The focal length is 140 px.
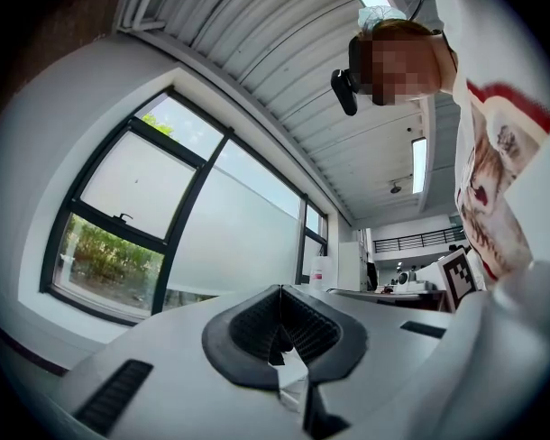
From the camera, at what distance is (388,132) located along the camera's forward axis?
1.41 metres

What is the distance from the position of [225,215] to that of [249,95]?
5.040ft

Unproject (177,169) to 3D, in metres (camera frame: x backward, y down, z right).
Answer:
(-1.076, -0.470, -0.917)

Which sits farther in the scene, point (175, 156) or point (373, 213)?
point (373, 213)

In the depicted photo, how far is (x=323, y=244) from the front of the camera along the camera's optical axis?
2845 millimetres

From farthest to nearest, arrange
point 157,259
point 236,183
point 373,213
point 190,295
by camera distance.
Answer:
point 373,213 → point 236,183 → point 190,295 → point 157,259

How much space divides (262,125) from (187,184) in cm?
121.3

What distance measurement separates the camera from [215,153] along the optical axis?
134.6 centimetres

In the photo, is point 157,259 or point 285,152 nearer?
point 157,259

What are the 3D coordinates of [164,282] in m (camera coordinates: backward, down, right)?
(-0.807, 0.467, -0.820)

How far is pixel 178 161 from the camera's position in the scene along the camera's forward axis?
1.09m

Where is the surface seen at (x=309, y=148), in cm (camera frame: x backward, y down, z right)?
(-205.0, -119.1, 56.9)

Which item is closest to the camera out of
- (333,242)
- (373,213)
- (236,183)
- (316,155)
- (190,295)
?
(190,295)

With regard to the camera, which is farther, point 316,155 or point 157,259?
point 316,155

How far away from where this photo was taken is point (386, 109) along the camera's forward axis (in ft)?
3.75

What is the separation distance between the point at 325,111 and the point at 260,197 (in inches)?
57.93

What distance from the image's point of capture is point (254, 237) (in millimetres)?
1645

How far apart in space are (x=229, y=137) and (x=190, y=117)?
53.2cm

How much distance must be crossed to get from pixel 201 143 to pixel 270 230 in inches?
53.62

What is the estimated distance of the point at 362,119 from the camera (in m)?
1.39

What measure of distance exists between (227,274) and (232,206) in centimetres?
72.9

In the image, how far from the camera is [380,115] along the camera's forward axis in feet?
4.11

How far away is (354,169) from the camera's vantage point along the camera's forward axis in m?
2.24
